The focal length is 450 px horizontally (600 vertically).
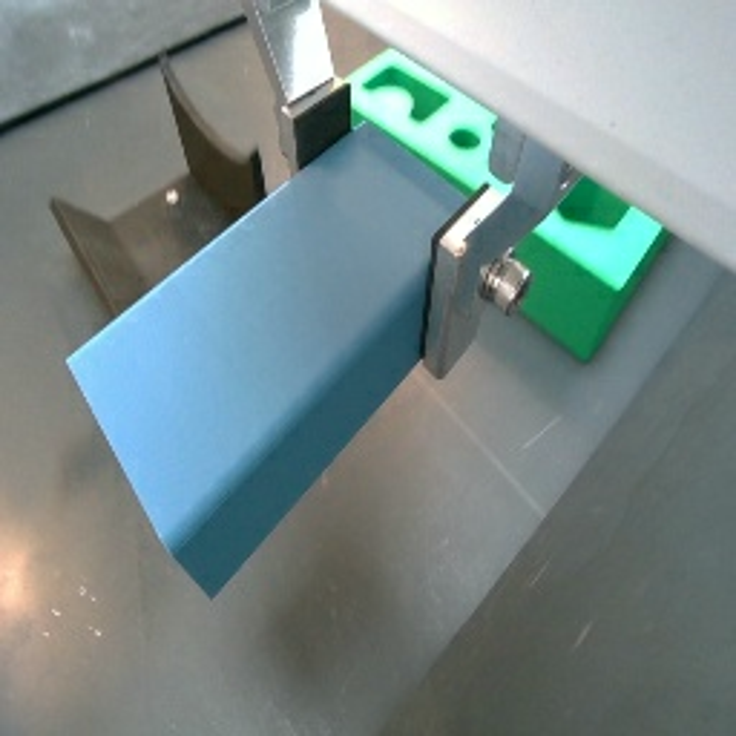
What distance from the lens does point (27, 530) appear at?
236mm

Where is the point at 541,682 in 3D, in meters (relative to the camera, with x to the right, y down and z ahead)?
(0.065, 0.084, 0.158)

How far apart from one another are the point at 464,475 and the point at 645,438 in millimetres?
91

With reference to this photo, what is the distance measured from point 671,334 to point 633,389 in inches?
1.87

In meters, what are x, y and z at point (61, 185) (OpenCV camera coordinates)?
(-0.252, -0.116, 0.376)

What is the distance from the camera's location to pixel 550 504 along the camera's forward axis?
23.6 centimetres

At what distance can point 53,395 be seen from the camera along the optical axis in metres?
0.28

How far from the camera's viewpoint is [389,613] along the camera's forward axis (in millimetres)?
212

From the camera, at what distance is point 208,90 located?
44.2 centimetres

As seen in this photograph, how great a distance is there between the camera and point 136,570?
225mm

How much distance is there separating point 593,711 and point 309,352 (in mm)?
126

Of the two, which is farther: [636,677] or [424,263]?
[636,677]

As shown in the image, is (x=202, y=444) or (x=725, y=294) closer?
(x=202, y=444)

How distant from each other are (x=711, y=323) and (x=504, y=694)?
21.8 centimetres

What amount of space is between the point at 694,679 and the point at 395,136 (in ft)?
0.89

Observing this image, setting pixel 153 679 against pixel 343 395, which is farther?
pixel 153 679

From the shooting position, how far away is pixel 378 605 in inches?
8.43

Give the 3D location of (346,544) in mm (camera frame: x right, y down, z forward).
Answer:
(-7, 68, 228)

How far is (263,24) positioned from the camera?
12.1cm

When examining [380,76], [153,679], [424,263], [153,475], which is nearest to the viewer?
[153,475]

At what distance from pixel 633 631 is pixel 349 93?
6.44 inches

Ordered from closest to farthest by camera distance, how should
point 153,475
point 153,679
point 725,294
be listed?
1. point 153,475
2. point 153,679
3. point 725,294

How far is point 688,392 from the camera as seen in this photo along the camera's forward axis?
0.761 ft
